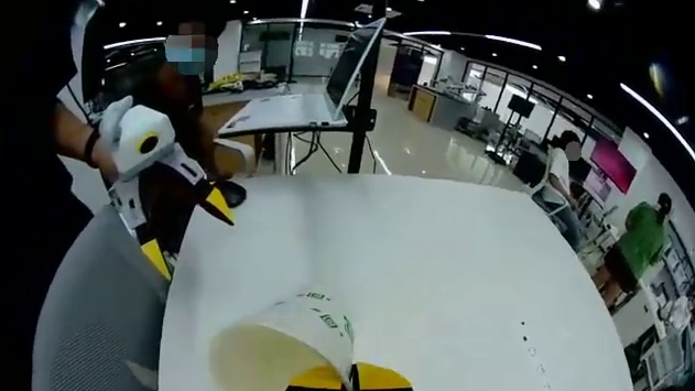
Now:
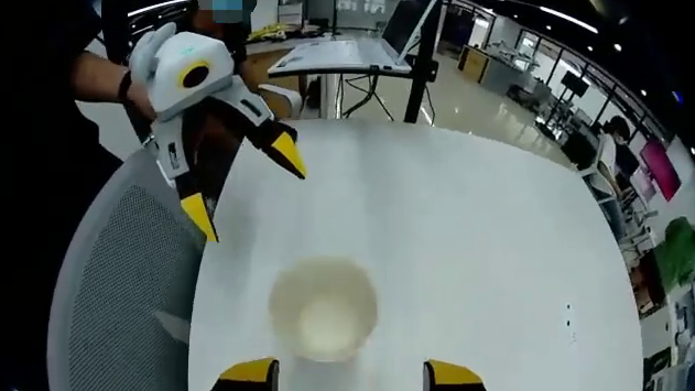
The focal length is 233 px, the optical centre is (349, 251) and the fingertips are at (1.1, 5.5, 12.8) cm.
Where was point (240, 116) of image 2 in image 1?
[180, 176]
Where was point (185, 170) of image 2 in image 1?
[143, 221]
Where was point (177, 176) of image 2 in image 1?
[137, 226]
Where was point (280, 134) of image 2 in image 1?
[211, 191]
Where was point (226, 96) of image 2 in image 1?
[169, 160]
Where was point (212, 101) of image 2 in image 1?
[159, 165]
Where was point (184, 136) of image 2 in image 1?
[140, 193]
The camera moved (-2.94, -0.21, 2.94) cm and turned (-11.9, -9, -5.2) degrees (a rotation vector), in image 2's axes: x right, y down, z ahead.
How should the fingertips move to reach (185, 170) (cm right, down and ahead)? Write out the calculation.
Same point in image 1: (143, 221)
Lens distortion: too large to triangulate
Depth ≈ 15.6 cm
Right of the camera ≈ -14.2 cm
Down from the camera ≈ -7.1 cm
Offset = (right, down, depth) − fingertips = (-14.2, -7.1, 15.6) − (1.1, 5.5, 12.8) = (-15.3, -12.6, 2.8) cm
Would closing now pinch that exact spot? no
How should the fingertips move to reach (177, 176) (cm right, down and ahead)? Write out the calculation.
Same point in image 1: (137, 226)
Lens distortion: too large to triangulate
Depth ≈ 15.4 cm
Right of the camera ≈ -14.9 cm
Down from the camera ≈ -6.5 cm
Offset = (right, down, depth) − fingertips = (-14.9, -6.5, 15.4) − (1.1, 5.5, 12.8) = (-16.0, -12.0, 2.6) cm
Would closing now pinch that exact spot? no
